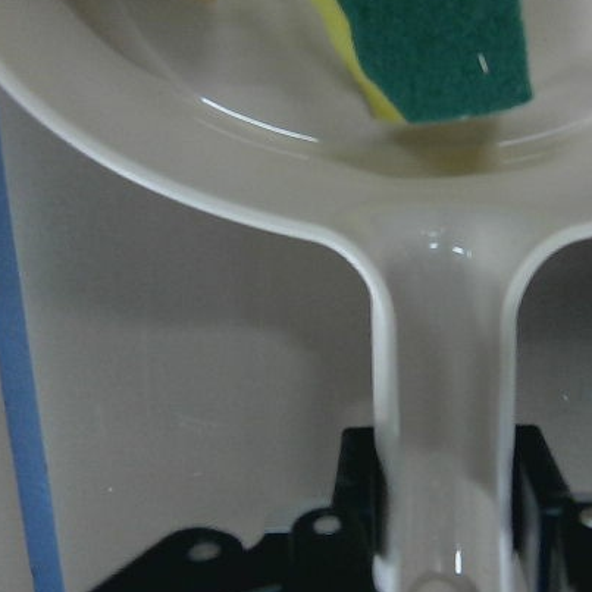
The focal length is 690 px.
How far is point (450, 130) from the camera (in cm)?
19.2
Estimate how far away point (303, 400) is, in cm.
21.8
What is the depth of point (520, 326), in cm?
21.6
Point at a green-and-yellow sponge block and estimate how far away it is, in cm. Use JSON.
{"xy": [425, 16], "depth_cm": 16.8}
